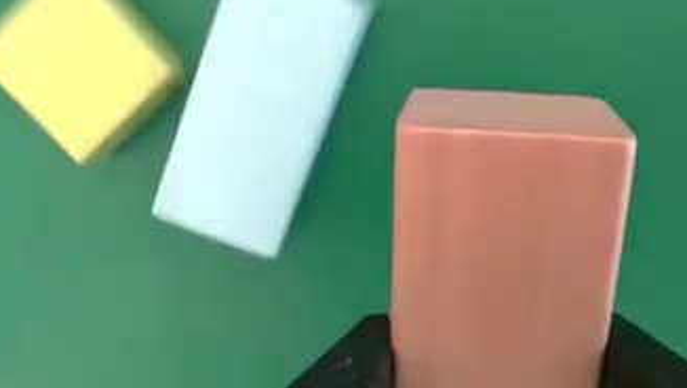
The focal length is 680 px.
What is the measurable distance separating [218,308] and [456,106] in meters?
0.102

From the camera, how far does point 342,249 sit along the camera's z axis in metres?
0.169

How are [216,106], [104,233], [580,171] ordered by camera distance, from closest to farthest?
[580,171] < [216,106] < [104,233]

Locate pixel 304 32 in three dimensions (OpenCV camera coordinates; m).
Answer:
(-0.008, -0.034, 0.149)

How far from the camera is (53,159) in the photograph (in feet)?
0.565

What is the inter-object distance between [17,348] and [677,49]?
0.178 m

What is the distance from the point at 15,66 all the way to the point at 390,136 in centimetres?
8.2

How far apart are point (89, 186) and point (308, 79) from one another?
6.2cm

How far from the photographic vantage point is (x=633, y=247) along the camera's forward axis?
0.163 m

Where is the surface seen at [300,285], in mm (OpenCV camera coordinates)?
(-10, 23, 171)

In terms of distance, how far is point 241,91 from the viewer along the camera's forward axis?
0.151 meters

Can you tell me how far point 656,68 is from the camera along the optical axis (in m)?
0.157

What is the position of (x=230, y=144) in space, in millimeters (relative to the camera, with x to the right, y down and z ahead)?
(-24, -10, 153)

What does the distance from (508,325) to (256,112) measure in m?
0.085

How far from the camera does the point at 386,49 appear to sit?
6.39 inches

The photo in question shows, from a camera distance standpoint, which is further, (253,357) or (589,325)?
(253,357)

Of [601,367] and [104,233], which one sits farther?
[104,233]

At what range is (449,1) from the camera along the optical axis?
6.29 inches

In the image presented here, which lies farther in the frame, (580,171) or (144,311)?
(144,311)

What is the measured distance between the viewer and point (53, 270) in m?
0.176

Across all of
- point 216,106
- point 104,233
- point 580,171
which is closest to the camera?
point 580,171

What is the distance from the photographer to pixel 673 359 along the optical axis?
0.081m

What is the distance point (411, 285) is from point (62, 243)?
0.387ft
